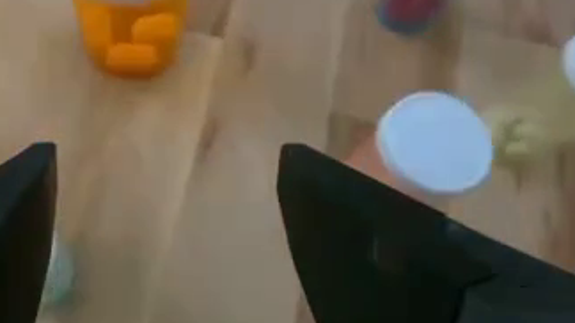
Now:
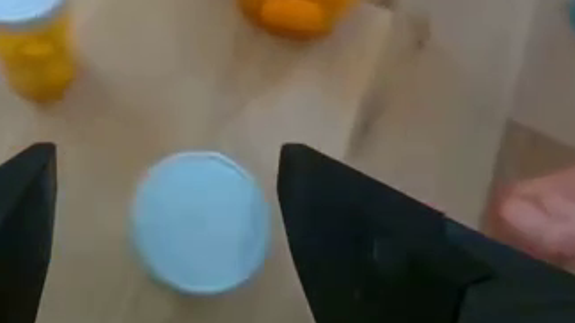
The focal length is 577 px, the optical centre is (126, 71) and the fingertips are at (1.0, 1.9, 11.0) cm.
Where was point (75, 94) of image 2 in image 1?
out of view
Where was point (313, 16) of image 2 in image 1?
[149, 57]
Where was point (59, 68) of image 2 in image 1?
out of view
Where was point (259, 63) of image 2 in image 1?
[112, 103]
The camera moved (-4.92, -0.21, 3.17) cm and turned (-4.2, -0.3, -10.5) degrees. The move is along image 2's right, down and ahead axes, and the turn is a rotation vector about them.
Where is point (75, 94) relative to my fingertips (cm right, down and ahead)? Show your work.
In image 1: out of view, so can't triangulate
Depth ≈ 18.5 cm
Right of the camera = (x - centre x) * depth / focal length = (75 - 126) * 18.5 / 577 = -1.6 cm
Down from the camera = (y - centre y) * depth / focal length = (94 - 71) * 18.5 / 577 = 0.7 cm
Offset = (right, down, depth) - fingertips = (-1.6, 0.7, 18.5) - (1.0, 1.9, 11.0) = (-2.6, -1.2, 7.5) cm
Is that point where the fingertips would close? no
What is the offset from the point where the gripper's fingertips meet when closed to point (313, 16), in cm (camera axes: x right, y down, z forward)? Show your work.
In image 1: (149, 57)
Lens distortion: small
Corrected for the turn = (149, 57) rotated by (4.2, 0.3, 10.5) degrees = (158, 19)
Parallax in x = 158 - 313 = -155 px
Pixels from centre = 158 - 126 = 32 px
Depth = (focal length * move right - pixels from centre * move ahead) / parallax = (577 * (-4.92) - 32 * 3.17) / (-155) = (-2838.84 - 101.44) / (-155) = -2940.28 / (-155) = 19.0 cm
Right of the camera = (x - centre x) * depth / focal length = (313 - 126) * 19.0 / 577 = 6.2 cm
Down from the camera = (y - centre y) * depth / focal length = (16 - 71) * 19.0 / 577 = -1.8 cm
Offset = (right, down, depth) - fingertips = (6.2, -1.8, 19.0) - (1.0, 1.9, 11.0) = (5.2, -3.7, 8.0) cm
Is that point where the fingertips would close? no
